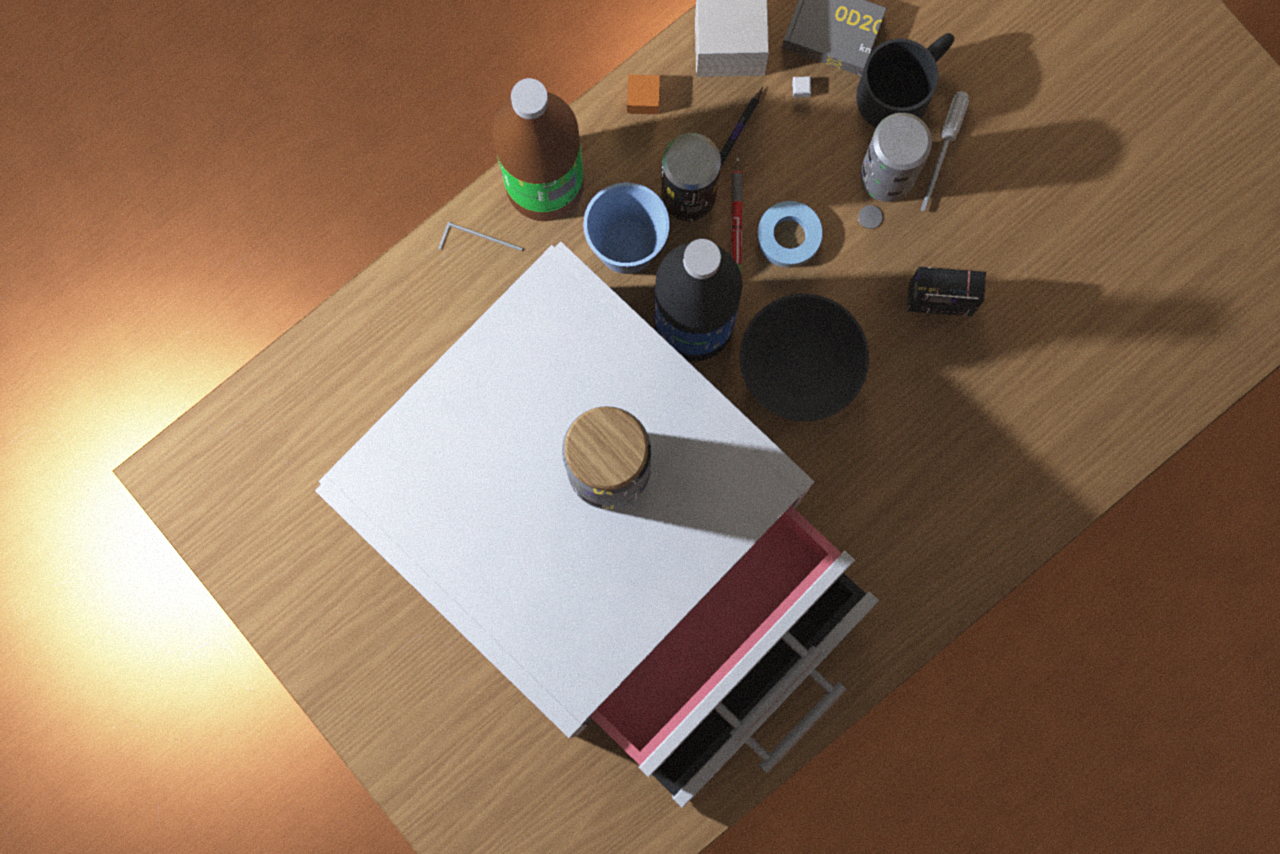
Q1. Along the viewing direction, how far away is the coin seen at (870, 217)? Round it.
A1. The camera is 2.2 metres from the coin seen at (870, 217).

Q2. Please report the distance between the lens and the jar seen at (607, 457). Round it.
A2. 1.8 metres, roughly.

Q3. is the box seen at (946, 291) further away than 3 metres from cam
A3. No.

Q4. Please report the distance between the lens and the cup seen at (626, 226). Round it.
A4. Maybe 2.2 metres.

